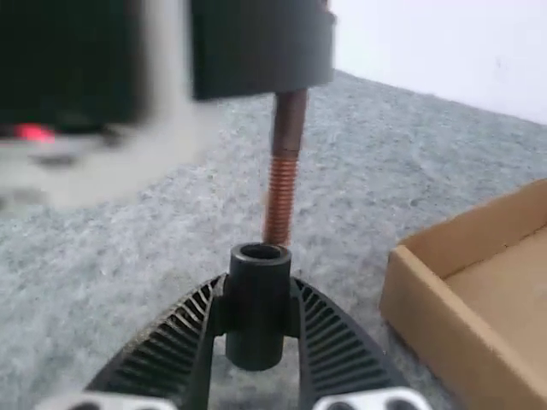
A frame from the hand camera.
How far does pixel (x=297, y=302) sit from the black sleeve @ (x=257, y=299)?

12 millimetres.

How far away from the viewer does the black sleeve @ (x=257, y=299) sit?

112 millimetres.

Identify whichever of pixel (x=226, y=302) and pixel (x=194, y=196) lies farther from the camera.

Pixel (x=194, y=196).

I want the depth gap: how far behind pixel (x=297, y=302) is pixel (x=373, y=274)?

85 millimetres.

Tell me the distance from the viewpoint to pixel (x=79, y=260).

203 millimetres.

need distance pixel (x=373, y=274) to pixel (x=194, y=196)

123 millimetres.

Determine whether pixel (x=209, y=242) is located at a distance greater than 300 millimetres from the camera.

No.

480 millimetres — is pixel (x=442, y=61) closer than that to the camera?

Yes.

